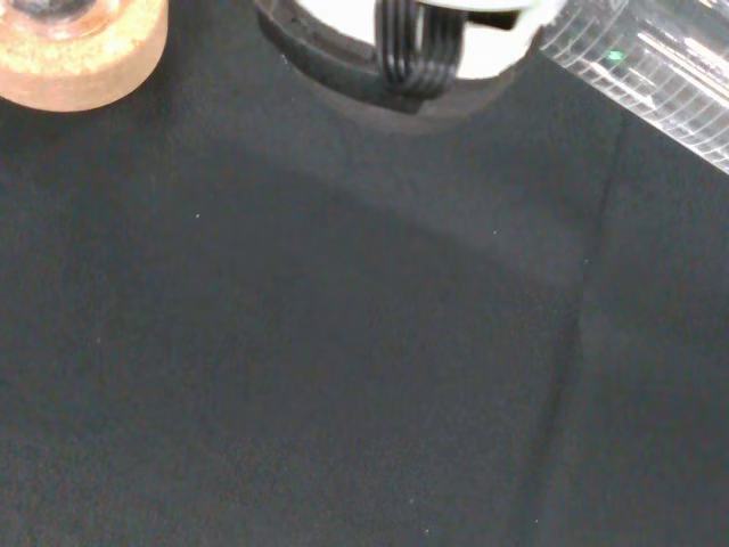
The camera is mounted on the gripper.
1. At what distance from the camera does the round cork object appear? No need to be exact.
24 centimeters
